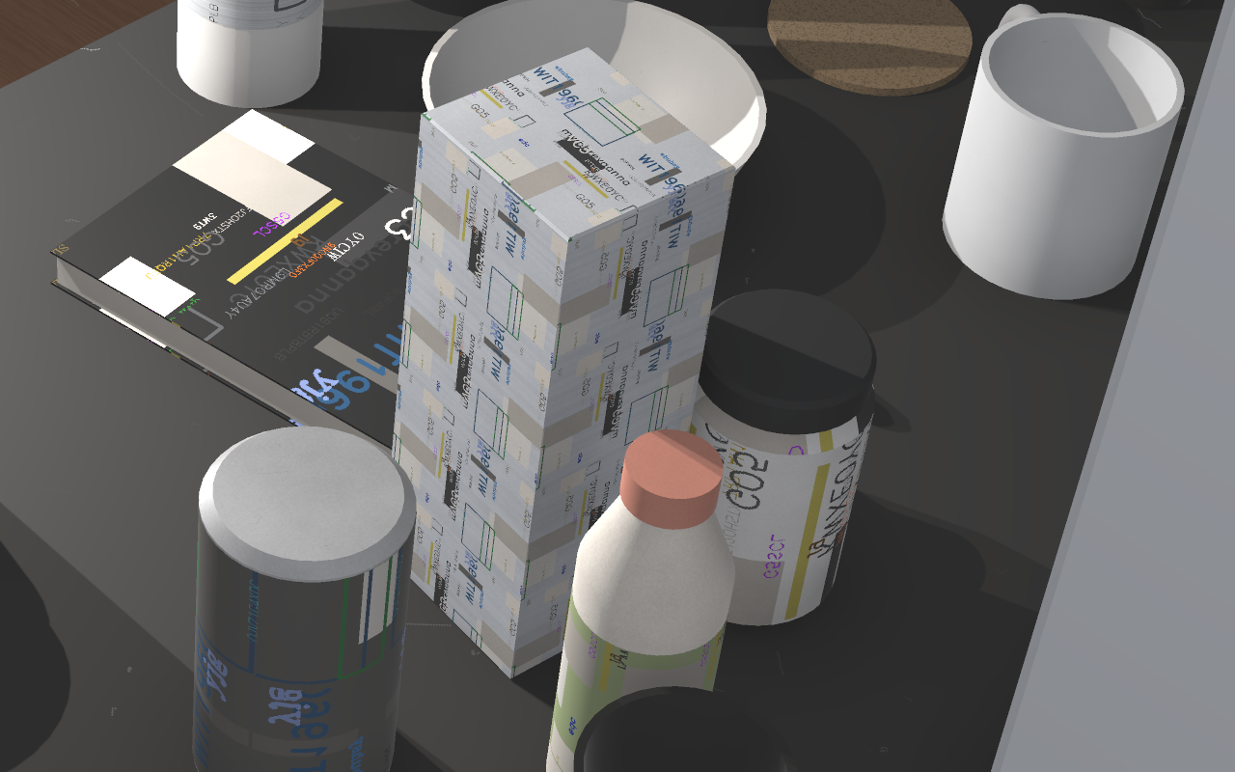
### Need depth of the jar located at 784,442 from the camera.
The depth is 99.2cm.

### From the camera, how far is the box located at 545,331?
The depth is 92.1cm.

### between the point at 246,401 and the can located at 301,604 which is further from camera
It's the point at 246,401.

